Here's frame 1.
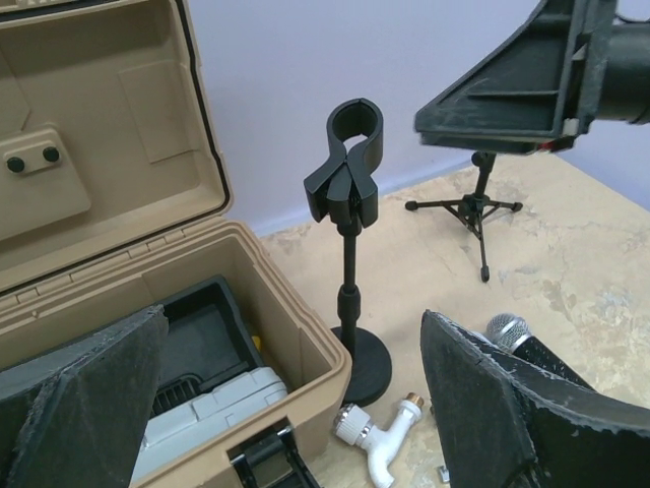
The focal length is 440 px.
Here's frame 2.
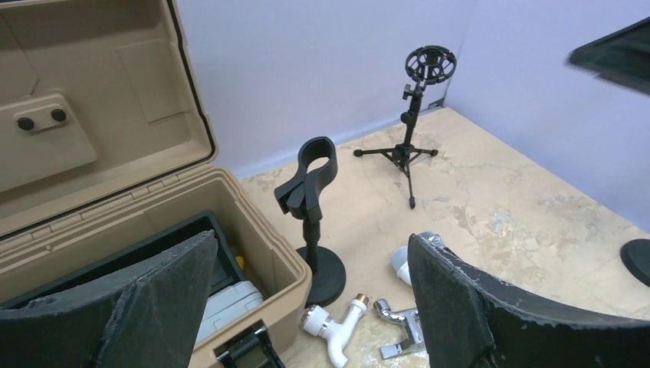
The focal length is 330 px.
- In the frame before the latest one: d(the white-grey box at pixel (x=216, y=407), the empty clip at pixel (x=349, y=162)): 22.5 centimeters
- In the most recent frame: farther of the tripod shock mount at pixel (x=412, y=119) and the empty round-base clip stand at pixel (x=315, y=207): the tripod shock mount
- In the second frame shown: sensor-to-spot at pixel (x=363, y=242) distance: 59.7 centimeters
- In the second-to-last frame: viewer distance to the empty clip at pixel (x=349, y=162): 31.7 centimeters
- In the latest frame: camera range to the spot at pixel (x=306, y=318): 46.4 centimeters
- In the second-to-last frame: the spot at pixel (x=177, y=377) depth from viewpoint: 47.4 centimeters
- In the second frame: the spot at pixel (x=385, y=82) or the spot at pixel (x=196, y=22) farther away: the spot at pixel (x=385, y=82)
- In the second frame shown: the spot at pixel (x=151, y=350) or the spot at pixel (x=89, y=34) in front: the spot at pixel (x=151, y=350)
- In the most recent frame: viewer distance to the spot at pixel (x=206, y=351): 29.3 centimeters
